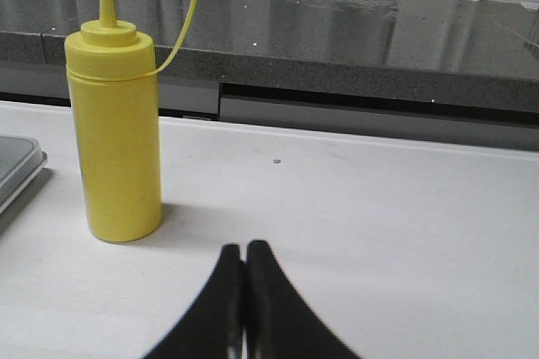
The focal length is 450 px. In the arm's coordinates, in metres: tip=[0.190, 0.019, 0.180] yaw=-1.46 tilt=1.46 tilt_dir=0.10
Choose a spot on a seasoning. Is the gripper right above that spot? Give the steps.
Seasoning: pixel (119, 148)
Spot straight below the gripper: below the image
Error right in the image ≈ -0.091 m
Error up in the image ≈ 0.201 m
Image right, in the arm's axes = (cos(yaw), sin(yaw)) = (cos(-1.46), sin(-1.46)) = (0.111, -0.994)
Image up, in the arm's axes = (-sin(yaw), cos(yaw)) = (0.994, 0.111)
Move = error right * image right + error up * image up = -0.091 * (0.111, -0.994) + 0.201 * (0.994, 0.111) = (0.190, 0.113) m
Goal = tip + move = (0.190, 0.019) + (0.190, 0.113) = (0.380, 0.132) m
Length of the move = sqrt(0.190^2 + 0.113^2) = 0.221 m
Lined up (within 0.02 m)? 0.221 >= 0.02, so no
